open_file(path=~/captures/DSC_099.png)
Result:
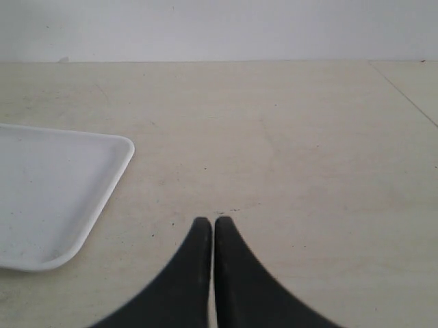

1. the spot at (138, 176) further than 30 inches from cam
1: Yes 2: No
2
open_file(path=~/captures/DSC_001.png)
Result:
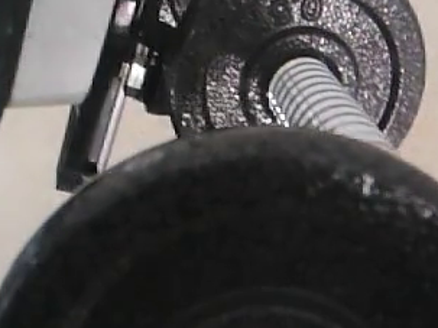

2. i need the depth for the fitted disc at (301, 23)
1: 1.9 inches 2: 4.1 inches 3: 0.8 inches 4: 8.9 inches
4
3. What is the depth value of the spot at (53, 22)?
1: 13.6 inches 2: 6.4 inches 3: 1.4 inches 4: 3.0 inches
2
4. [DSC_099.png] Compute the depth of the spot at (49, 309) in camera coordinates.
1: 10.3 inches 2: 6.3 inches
1
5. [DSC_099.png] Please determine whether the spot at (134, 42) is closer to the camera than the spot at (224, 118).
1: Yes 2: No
2
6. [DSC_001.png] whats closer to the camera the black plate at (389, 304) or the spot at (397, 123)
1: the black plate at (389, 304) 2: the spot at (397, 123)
1
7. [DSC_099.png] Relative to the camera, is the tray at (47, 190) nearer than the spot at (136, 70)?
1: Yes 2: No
1
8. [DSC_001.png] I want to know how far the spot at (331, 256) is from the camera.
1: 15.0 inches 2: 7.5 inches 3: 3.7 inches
3
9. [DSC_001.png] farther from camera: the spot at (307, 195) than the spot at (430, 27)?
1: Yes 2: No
2
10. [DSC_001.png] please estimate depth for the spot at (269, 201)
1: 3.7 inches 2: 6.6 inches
1
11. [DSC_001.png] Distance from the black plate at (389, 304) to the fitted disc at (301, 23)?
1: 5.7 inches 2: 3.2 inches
1
